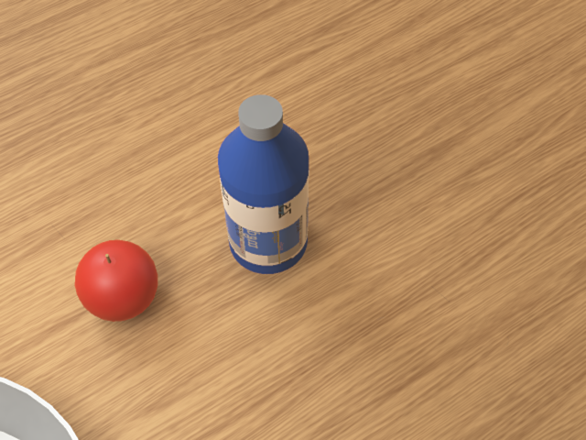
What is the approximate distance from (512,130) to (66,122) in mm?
411

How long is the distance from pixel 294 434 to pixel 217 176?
243 millimetres

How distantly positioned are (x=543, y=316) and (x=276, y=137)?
0.876ft

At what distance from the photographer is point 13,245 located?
2.341 ft

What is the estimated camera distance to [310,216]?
0.727 m

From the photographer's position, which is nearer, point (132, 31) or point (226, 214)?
point (226, 214)

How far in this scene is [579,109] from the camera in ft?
2.584

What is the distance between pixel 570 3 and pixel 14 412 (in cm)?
65.3

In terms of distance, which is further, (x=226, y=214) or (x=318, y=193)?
(x=318, y=193)

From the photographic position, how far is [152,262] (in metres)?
0.659

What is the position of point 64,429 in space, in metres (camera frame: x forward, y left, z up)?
(0.585, 0.158, -0.145)

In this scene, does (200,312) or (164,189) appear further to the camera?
(164,189)

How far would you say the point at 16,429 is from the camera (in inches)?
24.31

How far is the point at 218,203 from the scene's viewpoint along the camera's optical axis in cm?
73.4

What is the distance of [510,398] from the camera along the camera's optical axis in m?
0.639

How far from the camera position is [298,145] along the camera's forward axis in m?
0.606

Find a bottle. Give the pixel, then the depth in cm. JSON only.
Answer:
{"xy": [265, 188], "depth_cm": 59.6}

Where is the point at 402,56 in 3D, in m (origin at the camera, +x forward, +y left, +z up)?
(0.824, -0.107, 0.159)
